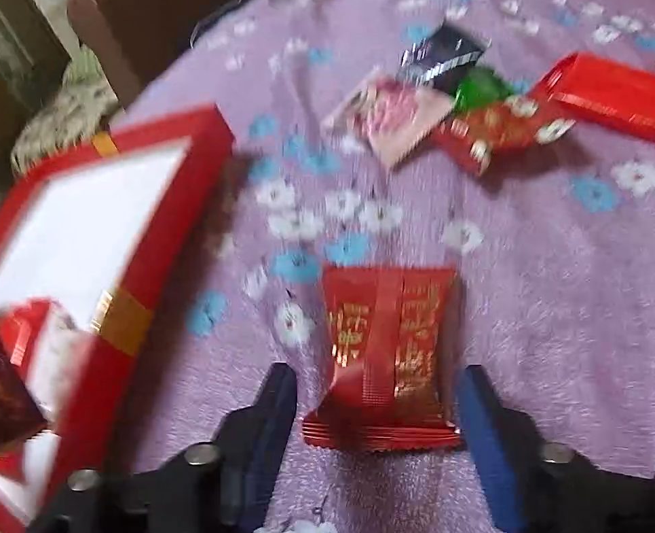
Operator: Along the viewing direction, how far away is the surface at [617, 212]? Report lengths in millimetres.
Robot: Maybe 154 mm.
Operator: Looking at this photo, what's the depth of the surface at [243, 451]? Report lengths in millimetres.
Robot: Roughly 81 mm.
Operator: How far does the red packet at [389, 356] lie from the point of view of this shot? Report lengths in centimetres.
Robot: About 12.5 cm from the camera.
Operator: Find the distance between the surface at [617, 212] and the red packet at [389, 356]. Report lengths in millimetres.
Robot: They're about 125 mm apart.
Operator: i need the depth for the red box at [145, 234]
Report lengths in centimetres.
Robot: 18.7 cm or so.
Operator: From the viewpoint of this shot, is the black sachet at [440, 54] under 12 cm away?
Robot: no
